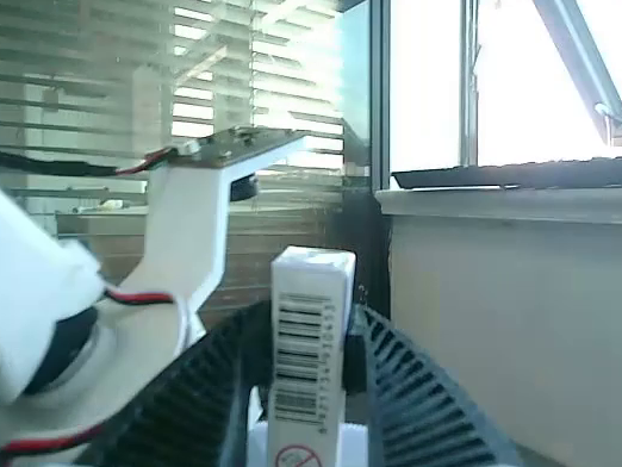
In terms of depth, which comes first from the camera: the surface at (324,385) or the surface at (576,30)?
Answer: That would be the surface at (324,385).
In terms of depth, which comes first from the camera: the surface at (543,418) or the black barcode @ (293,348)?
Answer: That would be the black barcode @ (293,348).
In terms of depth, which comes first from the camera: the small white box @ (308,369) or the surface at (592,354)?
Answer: That would be the small white box @ (308,369).
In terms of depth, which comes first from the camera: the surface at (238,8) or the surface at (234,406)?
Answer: That would be the surface at (234,406).
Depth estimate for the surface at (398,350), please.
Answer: Close to 10.9 cm.
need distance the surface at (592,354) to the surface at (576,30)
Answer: ~62.6 cm
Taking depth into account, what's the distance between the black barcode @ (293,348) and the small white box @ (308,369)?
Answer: Close to 0.6 cm.
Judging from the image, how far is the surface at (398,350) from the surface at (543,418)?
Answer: 51.6 cm or so.
